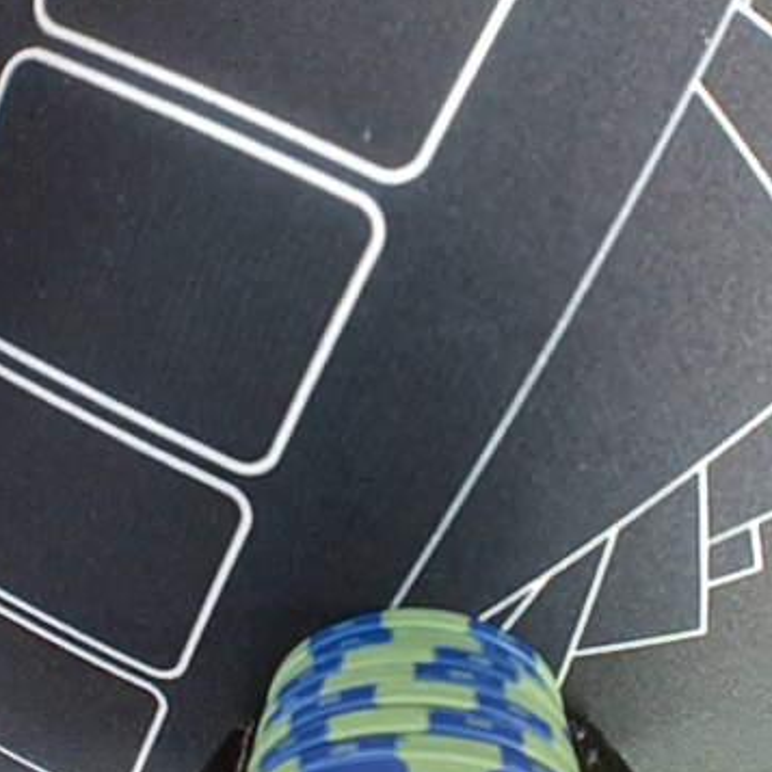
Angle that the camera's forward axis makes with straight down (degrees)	19
